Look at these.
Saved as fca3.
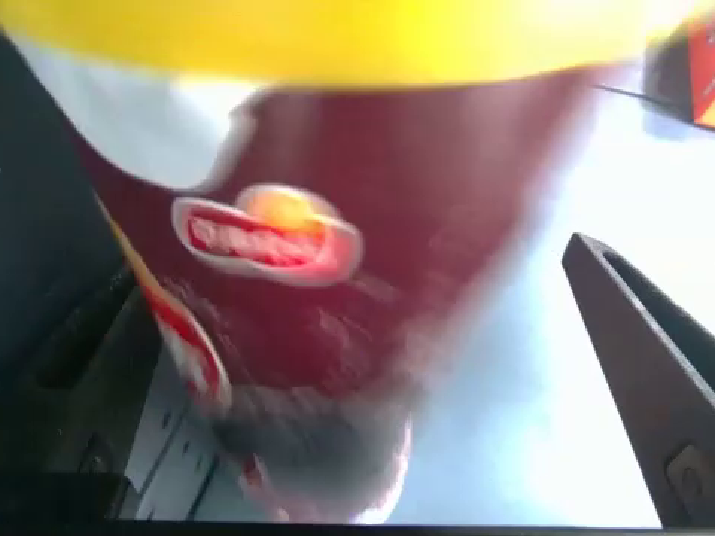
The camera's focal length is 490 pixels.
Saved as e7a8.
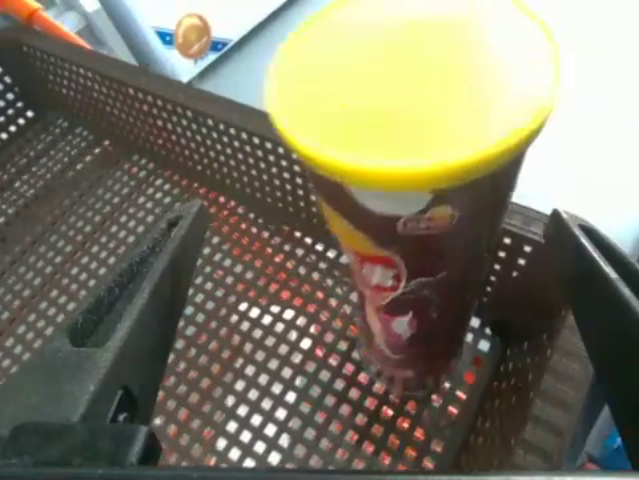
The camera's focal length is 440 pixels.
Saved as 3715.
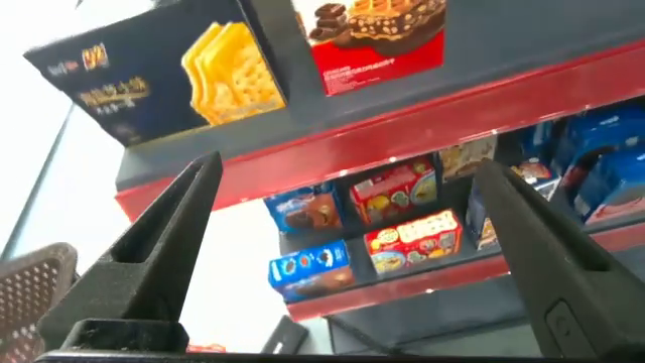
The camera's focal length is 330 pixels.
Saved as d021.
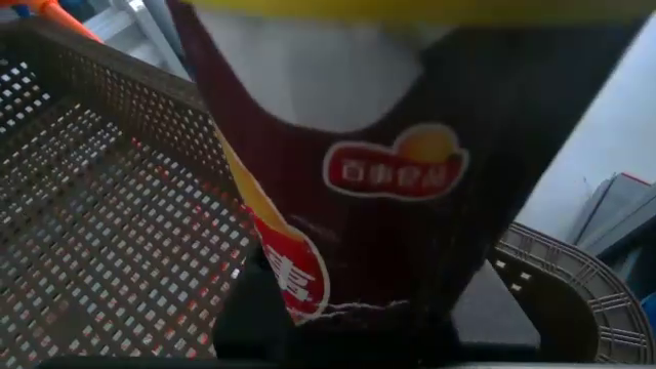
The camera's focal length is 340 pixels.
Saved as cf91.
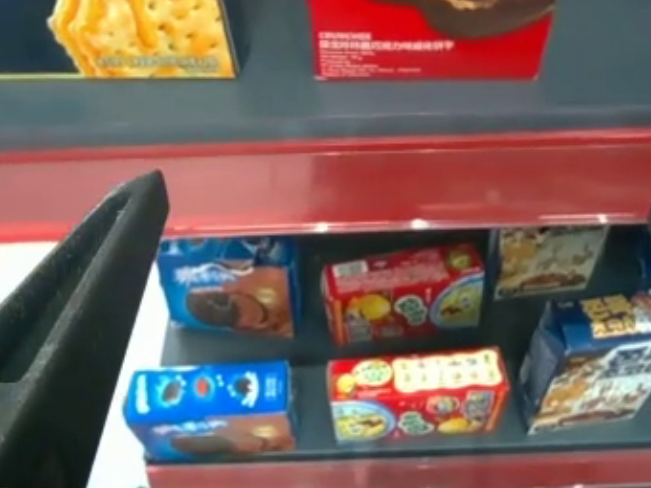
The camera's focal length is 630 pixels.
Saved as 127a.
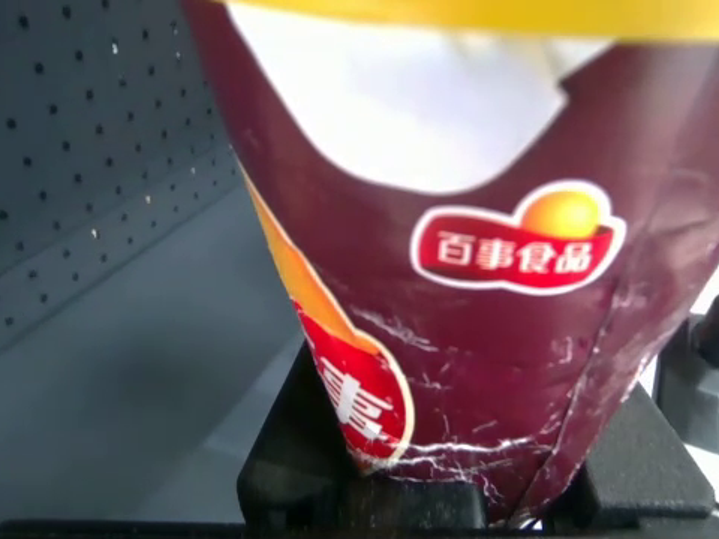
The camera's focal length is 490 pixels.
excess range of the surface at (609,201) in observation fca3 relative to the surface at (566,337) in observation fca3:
2.9 in
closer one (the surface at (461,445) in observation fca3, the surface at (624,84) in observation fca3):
the surface at (461,445) in observation fca3
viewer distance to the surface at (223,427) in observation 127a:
12.5 in
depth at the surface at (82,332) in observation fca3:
3.3 in
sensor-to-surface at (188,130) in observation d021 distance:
10.9 in
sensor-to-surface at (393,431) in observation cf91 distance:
22.0 in
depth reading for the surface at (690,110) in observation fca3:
15.9 in
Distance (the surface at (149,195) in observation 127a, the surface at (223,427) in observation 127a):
7.7 in
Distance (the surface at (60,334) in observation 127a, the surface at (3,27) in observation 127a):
7.3 in
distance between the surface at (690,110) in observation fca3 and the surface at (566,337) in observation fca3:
10.8 in
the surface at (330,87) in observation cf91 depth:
10.4 in
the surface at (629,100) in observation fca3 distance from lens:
16.0 in
